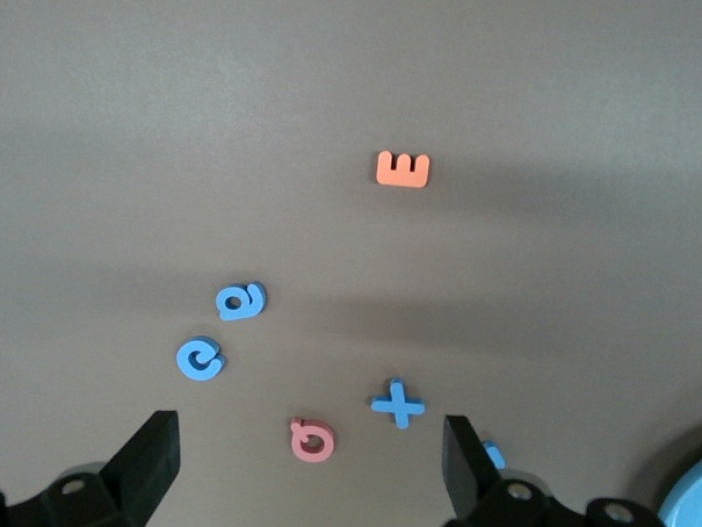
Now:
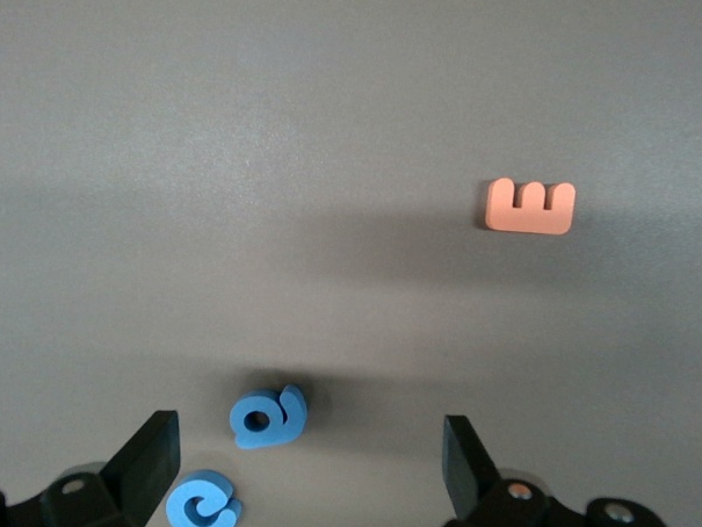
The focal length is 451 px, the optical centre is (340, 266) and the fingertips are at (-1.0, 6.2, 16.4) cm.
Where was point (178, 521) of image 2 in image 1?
[184, 367]
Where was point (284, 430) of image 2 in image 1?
[251, 308]
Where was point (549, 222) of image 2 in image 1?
[413, 179]
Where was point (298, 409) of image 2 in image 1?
[259, 295]
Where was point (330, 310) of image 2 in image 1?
[279, 233]
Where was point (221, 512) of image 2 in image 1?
[211, 361]
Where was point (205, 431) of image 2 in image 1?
[200, 310]
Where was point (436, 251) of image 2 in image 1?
[345, 196]
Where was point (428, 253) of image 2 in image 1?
[340, 198]
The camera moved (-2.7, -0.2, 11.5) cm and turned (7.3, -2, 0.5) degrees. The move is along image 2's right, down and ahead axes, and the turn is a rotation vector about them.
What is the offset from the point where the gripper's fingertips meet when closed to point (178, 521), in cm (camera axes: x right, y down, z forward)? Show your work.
In image 1: (184, 367)
Lens distortion: small
With the camera's turn undone = (184, 367) rotated by (-7.3, 2, -0.5) degrees = (197, 429)
Shift in y = 429 - 521 = -92 px
Pixels from centre = 429 - 266 = 163 px
Depth = (focal length · move down - pixels from centre · move ahead) / shift = (451 · (-0.2) - 163 · 11.5) / (-92) = (-90.2 - 1874.5) / (-92) = -1964.7 / (-92) = 21.4 cm
Right of the camera ≈ -7.7 cm
Down from the camera ≈ 12.3 cm
From the fingertips = (right, down, depth) - fingertips = (-7.7, 12.3, 21.4) - (-1.0, 6.2, 16.4) = (-6.7, 6.1, 5.0) cm
Is that point where the fingertips would close? no
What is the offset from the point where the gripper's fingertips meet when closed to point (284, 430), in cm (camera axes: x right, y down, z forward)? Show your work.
In image 1: (251, 308)
Lens distortion: small
With the camera's turn undone = (251, 308) rotated by (-7.3, 2, -0.5) degrees = (266, 367)
Shift in y = 367 - 430 = -63 px
Pixels from centre = 367 - 266 = 101 px
Depth = (focal length · move down - pixels from centre · move ahead) / shift = (451 · (-0.2) - 101 · 11.5) / (-63) = (-90.2 - 1161.5) / (-63) = -1251.7 / (-63) = 19.9 cm
Right of the camera = (x - centre x) · depth / focal length = (284 - 340) · 19.9 / 451 = -2.5 cm
Down from the camera = (y - centre y) · depth / focal length = (430 - 266) · 19.9 / 451 = 7.2 cm
From the fingertips = (right, down, depth) - fingertips = (-2.5, 7.2, 19.9) - (-1.0, 6.2, 16.4) = (-1.5, 1.0, 3.5) cm
Is that point where the fingertips would close? no
